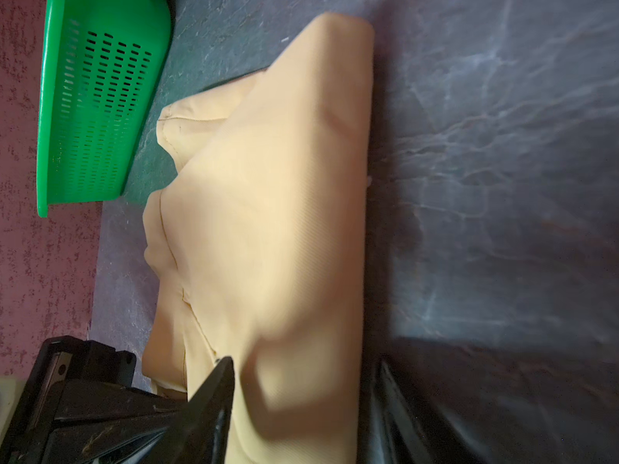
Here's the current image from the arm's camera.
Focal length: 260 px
Prompt: what is distance of the surface at column 178, row 342 to the camera
Response: That's 0.183 m.

Prompt: Could you estimate how far the surface at column 298, row 398 is from the camera?
Response: Approximately 0.092 m.

Prompt: The surface at column 382, row 448 is how far from the camera?
Response: 0.098 m from the camera.

